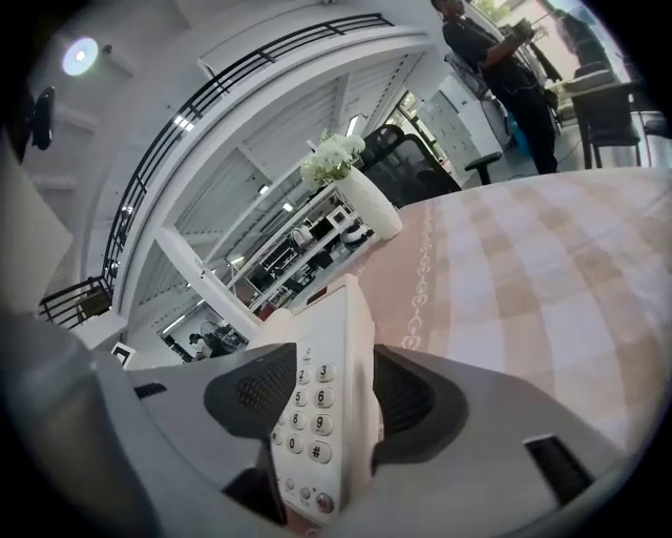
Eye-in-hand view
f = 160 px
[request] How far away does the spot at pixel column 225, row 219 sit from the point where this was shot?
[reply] Around 3.10 m
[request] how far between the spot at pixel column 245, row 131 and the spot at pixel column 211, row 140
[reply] Around 0.39 m
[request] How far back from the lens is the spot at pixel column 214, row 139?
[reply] Around 1.19 m
